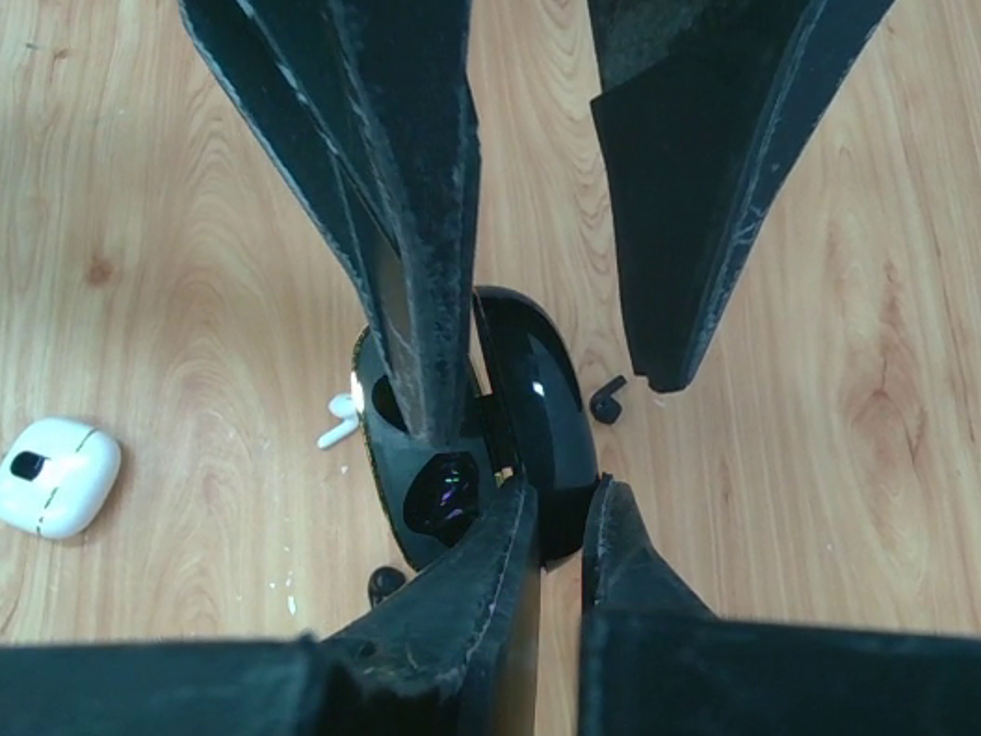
The span of the white charging case from edge to edge is 0.046 m.
The photo places the white charging case at a depth of 0.357 m.
